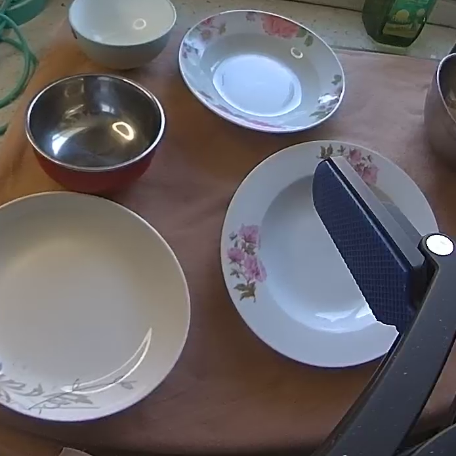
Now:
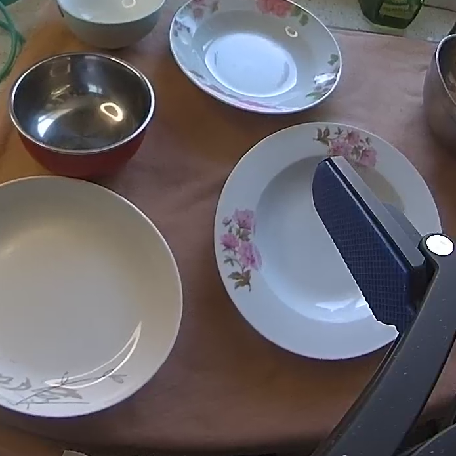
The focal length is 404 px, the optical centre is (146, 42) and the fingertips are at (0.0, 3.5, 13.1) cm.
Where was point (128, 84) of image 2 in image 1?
[139, 104]
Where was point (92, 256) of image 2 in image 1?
[103, 268]
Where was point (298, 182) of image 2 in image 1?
[303, 198]
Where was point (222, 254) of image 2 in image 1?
[228, 267]
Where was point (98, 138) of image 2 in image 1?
[110, 156]
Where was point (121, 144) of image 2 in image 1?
[132, 161]
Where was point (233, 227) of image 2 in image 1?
[239, 242]
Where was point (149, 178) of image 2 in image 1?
[159, 195]
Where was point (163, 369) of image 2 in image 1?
[171, 376]
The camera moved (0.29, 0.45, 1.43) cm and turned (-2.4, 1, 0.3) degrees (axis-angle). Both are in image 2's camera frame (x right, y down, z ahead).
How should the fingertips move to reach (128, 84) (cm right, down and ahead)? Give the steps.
Same point in image 1: (139, 104)
Lens distortion: small
With the camera's turn undone = (139, 104) rotated by (2.4, -1, -0.3) degrees = (132, 87)
Shift in x = 132 − 128 = 4 px, too small to triangulate
Estimated depth ≈ 33.4 cm
Right of the camera = (x − centre x) × depth ÷ focal length = (128 − 146) × 33.4 ÷ 404 = -1.5 cm
Down from the camera = (y − centre y) × depth ÷ focal length = (84 − 42) × 33.4 ÷ 404 = 3.5 cm
From the fingertips = (right, down, depth) − fingertips = (-1.5, 3.5, 33.4) − (0.0, 3.5, 13.1) = (-1.5, 0.0, 20.3) cm
Would the fingertips close on that exact spot? no
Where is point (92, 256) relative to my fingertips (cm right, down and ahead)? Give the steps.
Same point in image 1: (103, 268)
Lens distortion: too large to triangulate
Estimated depth ≈ 27.0 cm
Right of the camera ≈ -4.0 cm
Down from the camera ≈ 16.0 cm
From the fingertips = (right, down, depth) − fingertips = (-4.0, 16.0, 27.0) − (0.0, 3.5, 13.1) = (-4.0, 12.5, 13.9) cm
Would the fingertips close on that exact spot? no
